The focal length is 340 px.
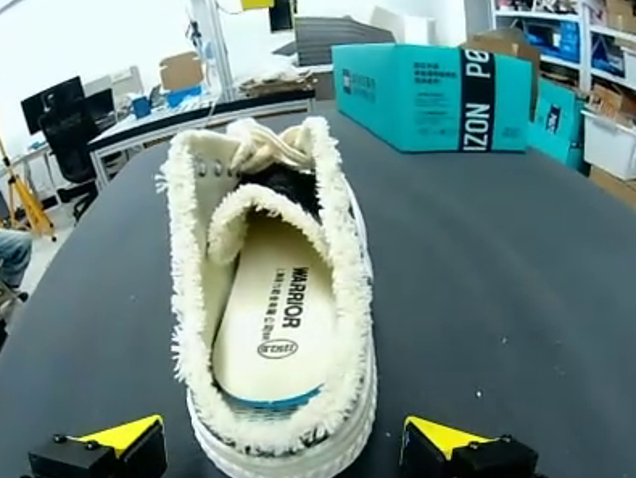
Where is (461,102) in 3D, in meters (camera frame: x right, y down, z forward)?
(0.194, -0.188, 0.402)

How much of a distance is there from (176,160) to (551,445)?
21.1 cm

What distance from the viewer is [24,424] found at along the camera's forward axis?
117 millimetres

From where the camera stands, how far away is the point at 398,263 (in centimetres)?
22.8

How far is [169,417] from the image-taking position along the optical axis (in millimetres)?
132

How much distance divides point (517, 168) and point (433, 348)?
0.353m

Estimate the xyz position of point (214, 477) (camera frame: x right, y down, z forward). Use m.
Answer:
(-0.040, 0.096, 0.108)

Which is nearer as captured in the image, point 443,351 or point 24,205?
point 443,351

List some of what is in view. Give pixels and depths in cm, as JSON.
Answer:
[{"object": "shoebox", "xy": [437, 97], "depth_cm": 39.5}]

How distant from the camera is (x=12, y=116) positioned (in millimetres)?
2311

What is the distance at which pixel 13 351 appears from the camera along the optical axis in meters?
0.166

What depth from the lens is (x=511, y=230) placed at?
0.261 m

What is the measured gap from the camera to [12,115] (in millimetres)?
2304

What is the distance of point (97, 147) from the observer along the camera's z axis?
45.50 inches

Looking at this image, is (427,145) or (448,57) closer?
(448,57)

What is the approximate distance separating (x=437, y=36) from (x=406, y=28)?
37.4cm

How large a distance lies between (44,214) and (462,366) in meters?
3.388

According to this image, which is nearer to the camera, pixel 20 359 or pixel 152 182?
pixel 20 359
